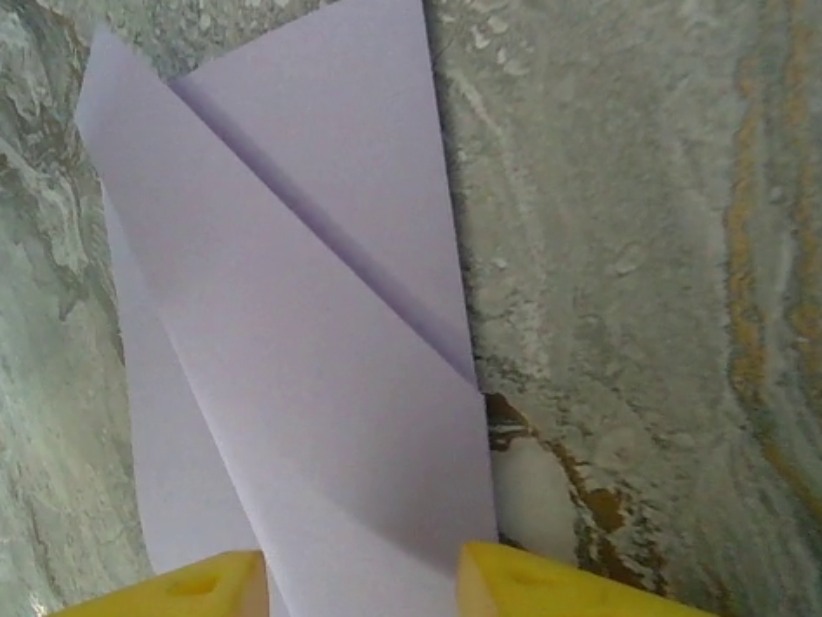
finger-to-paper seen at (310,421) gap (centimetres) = 3.1
